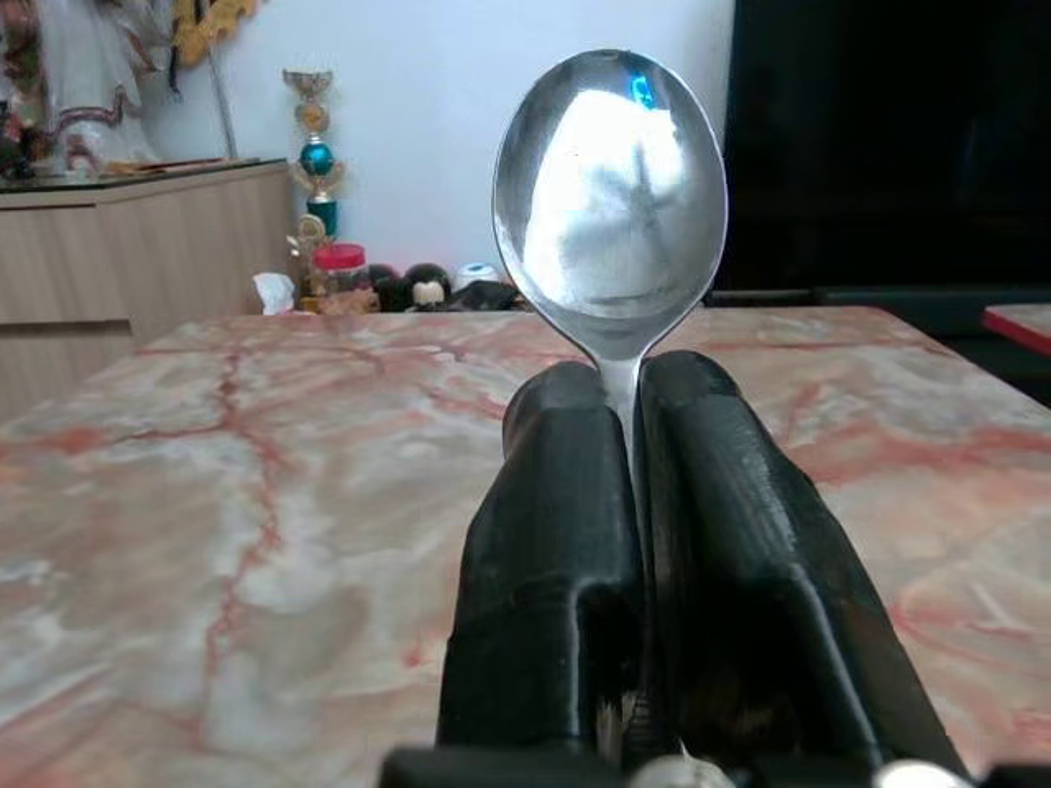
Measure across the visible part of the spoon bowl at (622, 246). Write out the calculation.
Actual size ≈ 4.1 cm
Edges: (493, 186), (708, 287)
Size in the image = √((708 - 493)² + (287 - 186)²) = 238 px
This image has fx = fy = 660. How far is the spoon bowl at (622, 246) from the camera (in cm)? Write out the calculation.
Depth = focal length · actual size / size in the image = 660 · 4.1 / 238 = 11.4 cm
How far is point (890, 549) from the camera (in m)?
0.37
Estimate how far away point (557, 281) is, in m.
0.11
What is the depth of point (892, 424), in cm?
51.4
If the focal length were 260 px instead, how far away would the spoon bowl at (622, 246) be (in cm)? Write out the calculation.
Depth = focal length · actual size / size in the image = 260 · 4.1 / 238 = 4.5 cm
